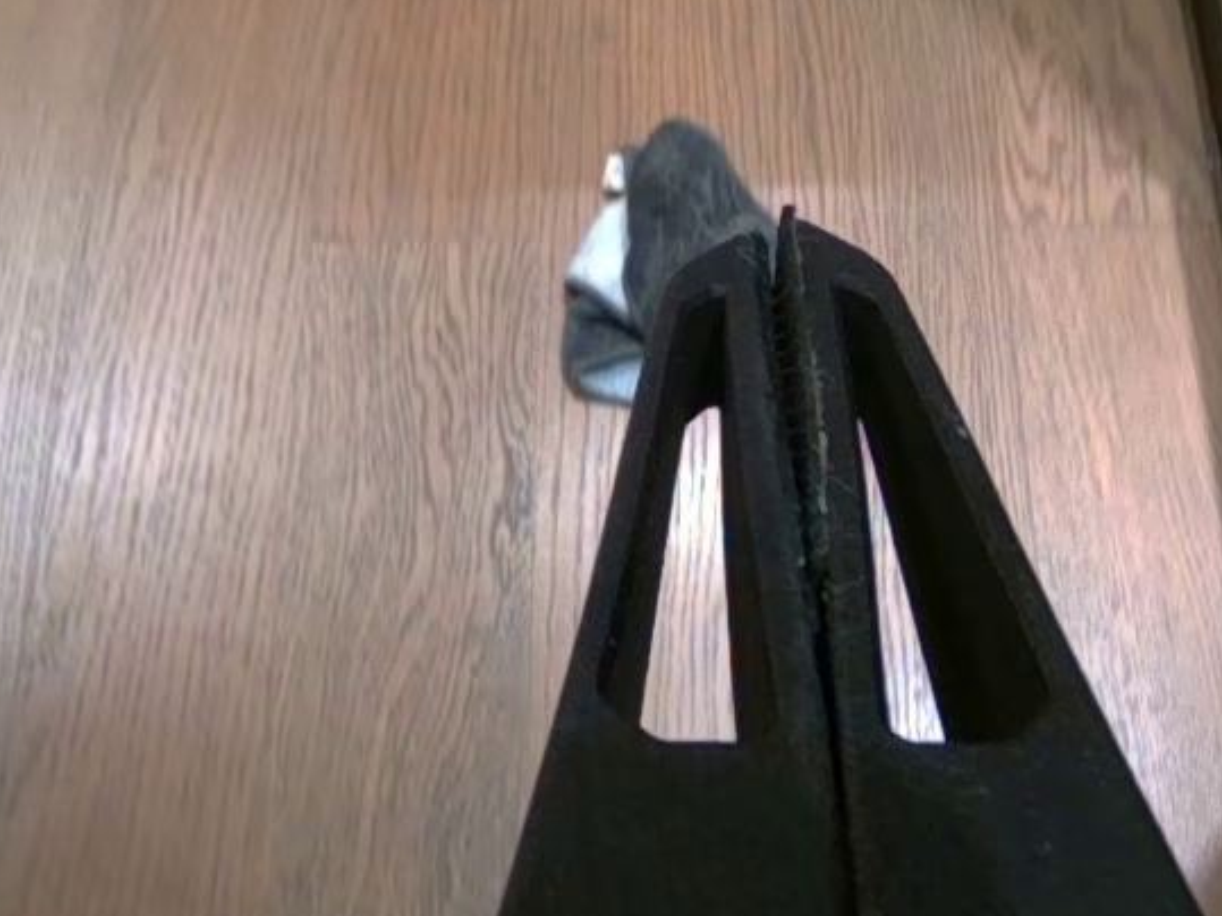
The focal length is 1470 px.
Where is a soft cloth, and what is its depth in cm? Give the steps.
Position in the image: (679, 205)
Edges: (563, 346), (727, 155)
Size in pixels = √((727 - 563)² + (346 - 155)²) = 252 px
Physical size ≈ 13.3 cm
Depth = focal length × physical size / size in pixels = 1470 × 13.3 / 252 = 77.6 cm
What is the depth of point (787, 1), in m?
0.868
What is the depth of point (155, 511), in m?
0.749
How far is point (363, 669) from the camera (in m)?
0.714
